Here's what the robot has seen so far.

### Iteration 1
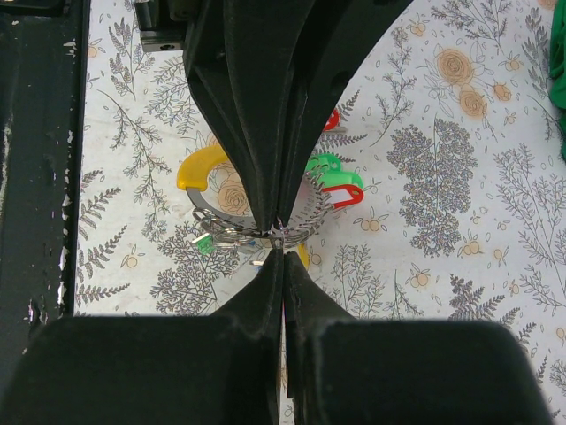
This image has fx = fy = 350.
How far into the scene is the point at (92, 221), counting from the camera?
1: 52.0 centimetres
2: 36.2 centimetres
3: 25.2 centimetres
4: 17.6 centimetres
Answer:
3
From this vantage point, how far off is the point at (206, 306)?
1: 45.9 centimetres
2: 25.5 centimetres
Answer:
2
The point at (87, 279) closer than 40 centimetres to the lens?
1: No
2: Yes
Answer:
2

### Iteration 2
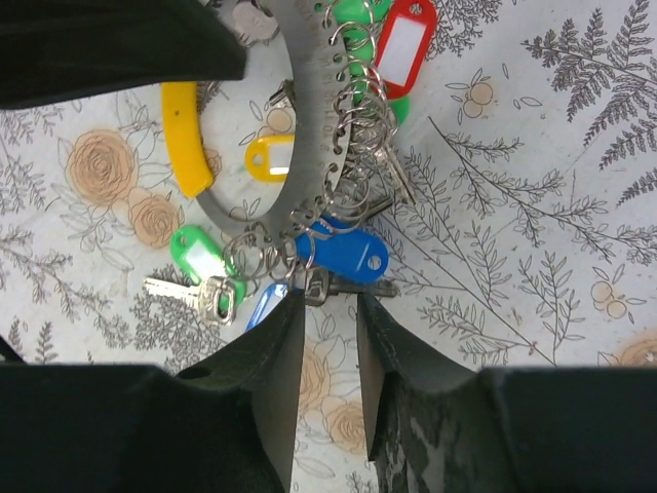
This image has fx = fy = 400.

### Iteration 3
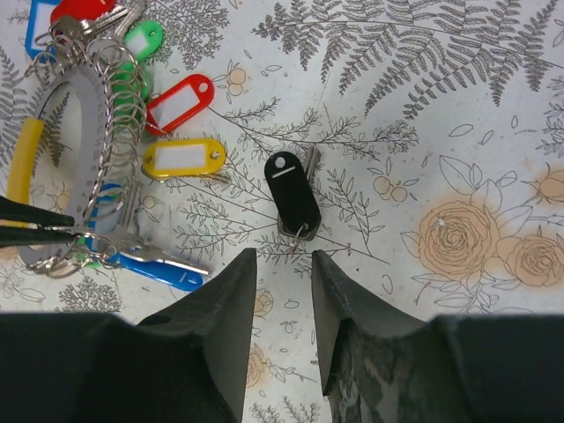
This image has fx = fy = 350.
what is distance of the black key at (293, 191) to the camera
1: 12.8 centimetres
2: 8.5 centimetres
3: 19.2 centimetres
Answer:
3
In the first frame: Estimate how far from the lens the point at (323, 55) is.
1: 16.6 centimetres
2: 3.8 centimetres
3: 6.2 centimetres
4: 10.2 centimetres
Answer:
4
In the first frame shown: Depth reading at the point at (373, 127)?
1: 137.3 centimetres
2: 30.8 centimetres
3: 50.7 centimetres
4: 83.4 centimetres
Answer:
2

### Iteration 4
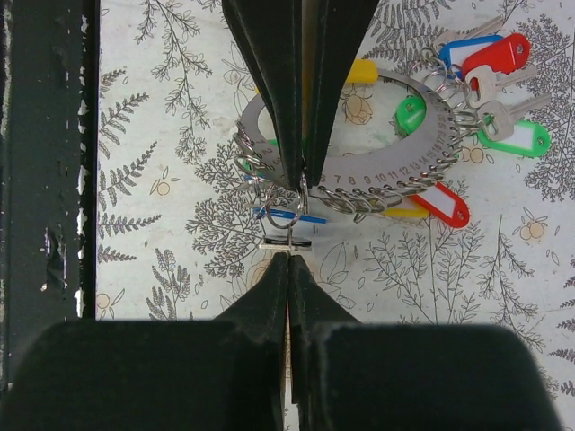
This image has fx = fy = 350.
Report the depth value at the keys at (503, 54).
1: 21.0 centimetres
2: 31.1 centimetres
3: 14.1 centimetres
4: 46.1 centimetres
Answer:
1

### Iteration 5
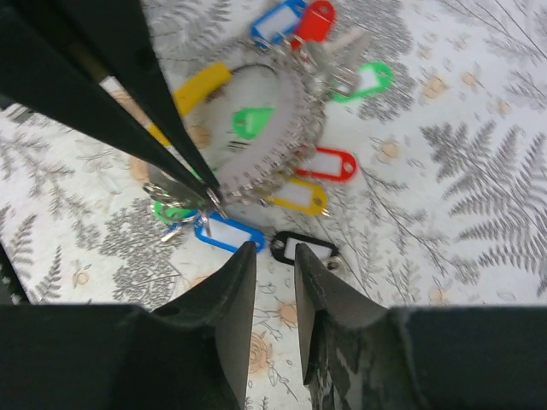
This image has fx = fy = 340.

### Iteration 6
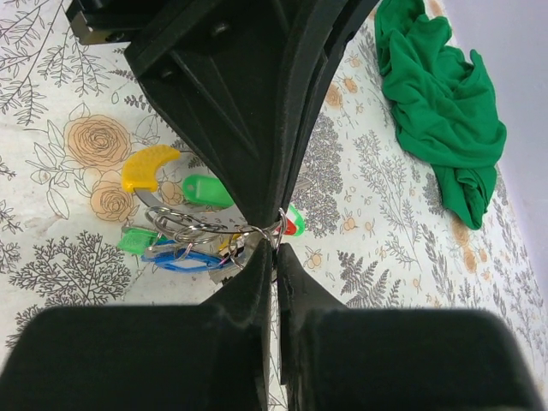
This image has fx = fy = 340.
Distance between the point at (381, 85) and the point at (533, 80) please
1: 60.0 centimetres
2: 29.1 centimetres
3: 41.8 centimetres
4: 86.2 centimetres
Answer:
2
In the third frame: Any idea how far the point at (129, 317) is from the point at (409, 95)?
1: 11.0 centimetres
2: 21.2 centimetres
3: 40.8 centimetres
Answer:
2
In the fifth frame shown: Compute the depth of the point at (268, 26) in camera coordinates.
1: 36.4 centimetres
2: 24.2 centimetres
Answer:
2
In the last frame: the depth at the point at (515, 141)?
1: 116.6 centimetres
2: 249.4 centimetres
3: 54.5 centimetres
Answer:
3
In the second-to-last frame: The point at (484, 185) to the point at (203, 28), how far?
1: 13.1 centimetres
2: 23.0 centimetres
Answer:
2
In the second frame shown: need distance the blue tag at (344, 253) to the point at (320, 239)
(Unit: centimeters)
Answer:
1.3 centimetres
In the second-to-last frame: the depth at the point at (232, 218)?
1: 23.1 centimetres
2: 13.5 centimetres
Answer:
1
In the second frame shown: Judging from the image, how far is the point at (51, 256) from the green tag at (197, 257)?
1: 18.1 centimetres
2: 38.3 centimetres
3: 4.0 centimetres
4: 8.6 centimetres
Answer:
4
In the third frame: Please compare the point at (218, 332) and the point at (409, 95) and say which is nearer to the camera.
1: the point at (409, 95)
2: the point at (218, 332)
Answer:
2
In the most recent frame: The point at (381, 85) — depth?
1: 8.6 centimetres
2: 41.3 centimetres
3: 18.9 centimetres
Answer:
2
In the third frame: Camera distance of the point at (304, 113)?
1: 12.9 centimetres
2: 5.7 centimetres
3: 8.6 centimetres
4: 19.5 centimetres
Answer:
4
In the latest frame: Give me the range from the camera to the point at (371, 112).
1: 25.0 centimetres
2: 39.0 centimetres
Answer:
2
